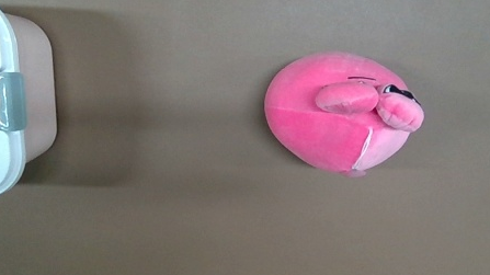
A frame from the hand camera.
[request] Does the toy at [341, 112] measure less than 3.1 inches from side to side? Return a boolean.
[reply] false
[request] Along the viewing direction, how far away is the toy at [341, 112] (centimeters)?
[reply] 44.2 centimeters
